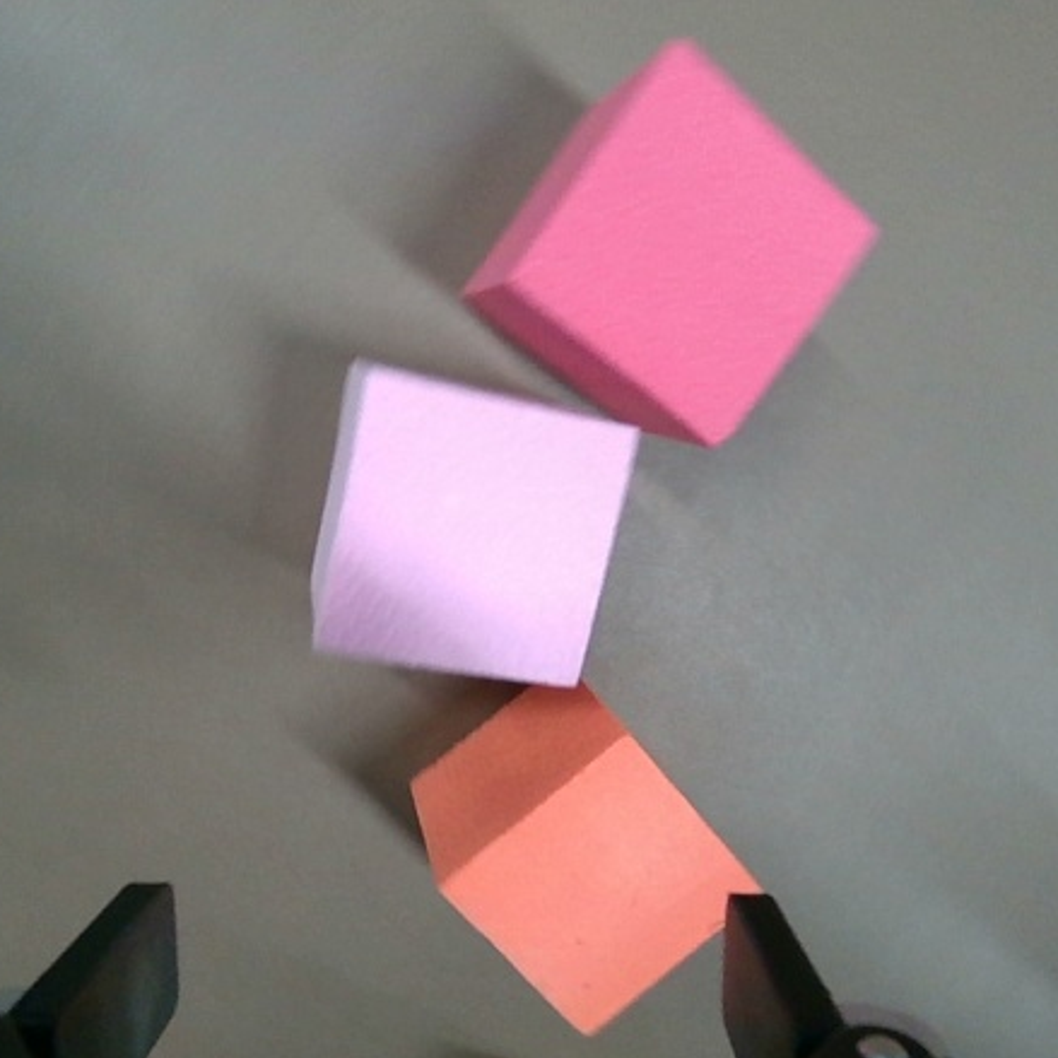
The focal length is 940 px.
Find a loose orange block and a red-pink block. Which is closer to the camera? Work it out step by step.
Loose orange block: at (579, 871), depth ≈ 22.8 cm
Red-pink block: at (680, 237), depth ≈ 19.5 cm
Compare the depths: 19.5 < 22.8
Closer: red-pink block
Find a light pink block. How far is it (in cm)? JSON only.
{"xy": [473, 521], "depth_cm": 19.8}
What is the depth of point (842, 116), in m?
0.26
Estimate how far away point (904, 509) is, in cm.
28.9
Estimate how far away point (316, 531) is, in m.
0.25
